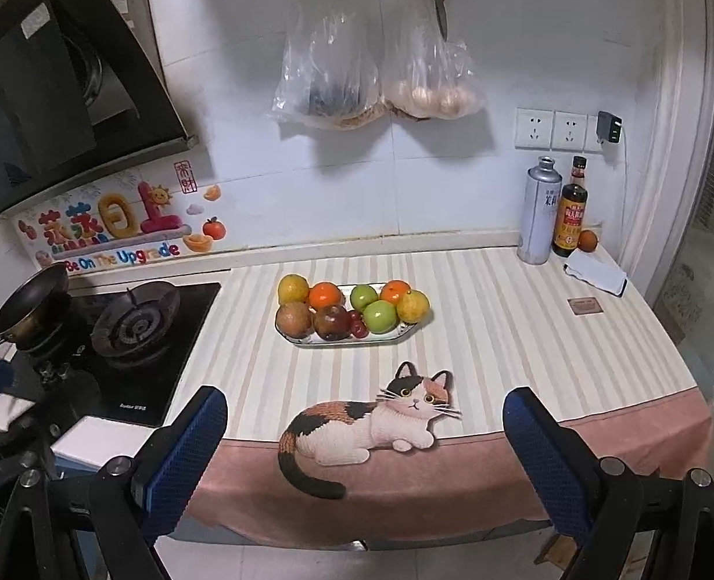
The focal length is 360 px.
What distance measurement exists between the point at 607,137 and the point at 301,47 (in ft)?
2.098

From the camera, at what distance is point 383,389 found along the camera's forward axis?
1.851 feet

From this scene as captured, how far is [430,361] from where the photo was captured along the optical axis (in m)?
0.596

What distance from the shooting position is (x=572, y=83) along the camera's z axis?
1.842 feet

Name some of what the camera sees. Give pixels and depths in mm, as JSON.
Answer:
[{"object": "cat mat", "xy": [366, 424], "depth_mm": 519}, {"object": "stove", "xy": [133, 328], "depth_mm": 716}]

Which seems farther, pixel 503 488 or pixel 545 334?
pixel 545 334

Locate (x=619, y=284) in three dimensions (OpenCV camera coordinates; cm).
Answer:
(59.3, -1.2, 65.4)

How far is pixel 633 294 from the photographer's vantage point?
2.103 feet

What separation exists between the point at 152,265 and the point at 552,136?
1059mm

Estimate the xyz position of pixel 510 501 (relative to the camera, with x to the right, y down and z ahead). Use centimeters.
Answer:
(23.3, 32.4, 44.2)

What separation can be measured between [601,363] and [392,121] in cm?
61.2

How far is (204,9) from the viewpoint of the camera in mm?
485

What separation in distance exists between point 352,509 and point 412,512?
0.089 metres

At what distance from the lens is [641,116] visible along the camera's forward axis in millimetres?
574

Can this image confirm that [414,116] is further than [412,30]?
Yes

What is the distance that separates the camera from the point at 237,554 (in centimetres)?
94.7

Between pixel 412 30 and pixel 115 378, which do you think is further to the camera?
pixel 115 378

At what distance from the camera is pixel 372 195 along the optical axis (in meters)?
0.771
